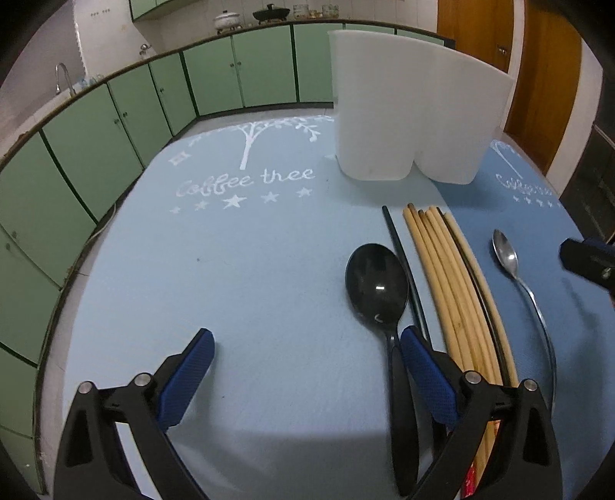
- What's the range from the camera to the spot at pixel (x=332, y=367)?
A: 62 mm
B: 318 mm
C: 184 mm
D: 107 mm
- D: 107 mm
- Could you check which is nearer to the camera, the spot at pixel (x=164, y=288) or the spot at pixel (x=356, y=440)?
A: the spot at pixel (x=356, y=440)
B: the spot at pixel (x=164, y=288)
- A: the spot at pixel (x=356, y=440)
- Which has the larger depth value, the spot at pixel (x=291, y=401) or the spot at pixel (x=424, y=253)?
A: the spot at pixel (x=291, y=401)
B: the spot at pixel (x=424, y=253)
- B: the spot at pixel (x=424, y=253)
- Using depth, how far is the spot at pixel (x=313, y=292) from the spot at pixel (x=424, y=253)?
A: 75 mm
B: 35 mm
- A: 75 mm
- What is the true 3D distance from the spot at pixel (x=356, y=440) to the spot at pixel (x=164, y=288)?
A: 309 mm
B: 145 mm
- B: 145 mm
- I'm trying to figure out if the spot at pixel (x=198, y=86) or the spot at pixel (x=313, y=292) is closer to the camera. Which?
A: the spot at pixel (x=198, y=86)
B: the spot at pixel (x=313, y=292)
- B: the spot at pixel (x=313, y=292)
